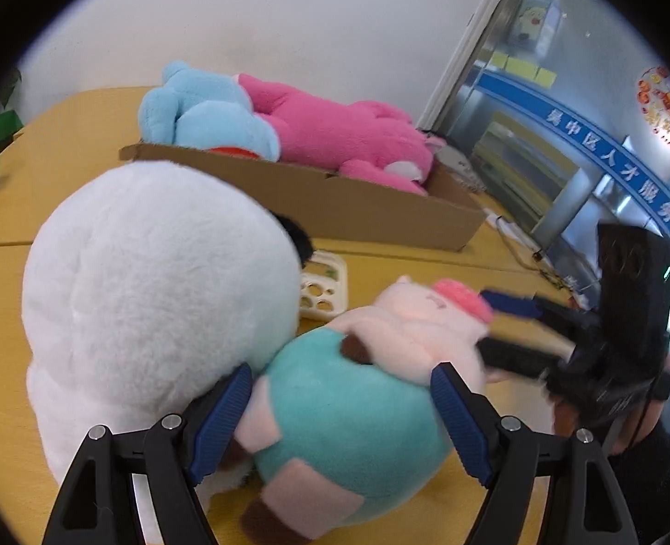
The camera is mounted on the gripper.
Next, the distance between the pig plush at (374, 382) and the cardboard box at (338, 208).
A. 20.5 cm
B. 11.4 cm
A. 20.5 cm
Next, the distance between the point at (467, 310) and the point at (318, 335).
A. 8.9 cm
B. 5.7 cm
A. 8.9 cm
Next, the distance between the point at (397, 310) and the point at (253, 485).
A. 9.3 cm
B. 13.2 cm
B. 13.2 cm
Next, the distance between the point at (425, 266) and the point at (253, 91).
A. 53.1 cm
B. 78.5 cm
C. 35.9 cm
C. 35.9 cm
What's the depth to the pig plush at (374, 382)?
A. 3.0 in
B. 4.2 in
B. 4.2 in
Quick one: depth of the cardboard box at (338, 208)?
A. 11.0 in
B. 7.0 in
A. 11.0 in
